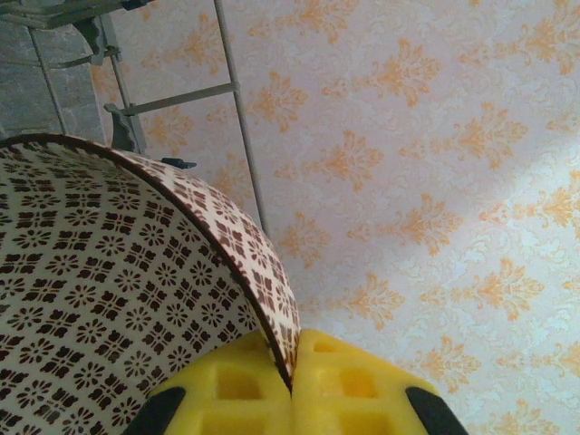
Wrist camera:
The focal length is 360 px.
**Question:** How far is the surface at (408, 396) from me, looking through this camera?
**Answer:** 6.0 centimeters

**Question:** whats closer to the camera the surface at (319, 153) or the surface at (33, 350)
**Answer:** The surface at (33, 350)

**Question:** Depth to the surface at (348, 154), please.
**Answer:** 34.4 centimeters

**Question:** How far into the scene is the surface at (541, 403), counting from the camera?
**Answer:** 33.7 centimeters

